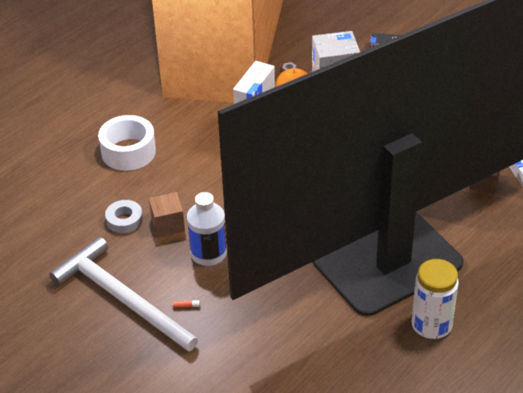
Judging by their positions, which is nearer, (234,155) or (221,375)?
(234,155)

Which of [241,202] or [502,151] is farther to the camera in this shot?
[502,151]

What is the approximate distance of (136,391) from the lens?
180.6 cm

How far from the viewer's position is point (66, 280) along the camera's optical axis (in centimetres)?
197.8

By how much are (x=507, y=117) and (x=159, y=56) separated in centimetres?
70.4

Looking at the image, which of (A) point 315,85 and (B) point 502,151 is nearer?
(A) point 315,85

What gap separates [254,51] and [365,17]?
38.8 centimetres

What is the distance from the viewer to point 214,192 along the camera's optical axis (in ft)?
6.968

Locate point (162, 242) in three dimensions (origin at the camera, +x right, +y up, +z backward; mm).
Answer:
(-174, -81, -2036)

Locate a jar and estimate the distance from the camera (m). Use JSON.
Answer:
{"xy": [435, 299], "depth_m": 1.793}

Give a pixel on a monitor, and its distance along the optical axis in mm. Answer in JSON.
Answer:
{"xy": [372, 155], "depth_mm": 1784}

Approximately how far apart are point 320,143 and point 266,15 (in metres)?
0.691

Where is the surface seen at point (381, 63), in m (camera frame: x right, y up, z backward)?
(0.171, 0.190, -1.666)

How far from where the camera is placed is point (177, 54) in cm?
224.7

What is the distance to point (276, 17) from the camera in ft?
8.126

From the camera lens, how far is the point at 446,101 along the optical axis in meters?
1.804

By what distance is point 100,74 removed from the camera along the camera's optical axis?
2.387 metres

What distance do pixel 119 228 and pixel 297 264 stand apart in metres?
0.370

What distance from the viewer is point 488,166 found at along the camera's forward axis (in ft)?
6.489
